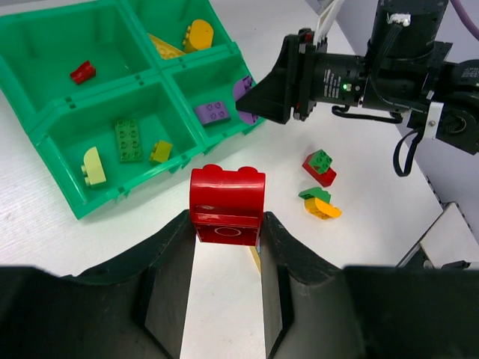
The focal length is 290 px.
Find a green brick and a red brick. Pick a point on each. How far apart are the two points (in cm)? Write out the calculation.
Green brick: at (128, 139), depth ≈ 42.0 cm
Red brick: at (226, 206), depth ≈ 12.3 cm
Difference in the image plane ≈ 16.8 cm
Depth difference = 42.0 − 12.3 = 29.7 cm
Total distance = √(difference in the image plane² + depth difference²) = √(16.8² + 29.7²) = 34.1 cm
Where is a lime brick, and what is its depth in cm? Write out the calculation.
Pixel: (93, 167)
Edge pixels: (86, 150), (97, 184)
Apparent size = √((97 − 86)² + (184 − 150)²) = 36 px
Real size ≈ 4.7 cm
Distance from the camera = focal length × real size ÷ apparent size = 290 × 4.7 ÷ 36 = 37.9 cm
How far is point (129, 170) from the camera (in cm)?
42.2
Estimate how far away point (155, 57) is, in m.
0.39
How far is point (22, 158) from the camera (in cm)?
37.3
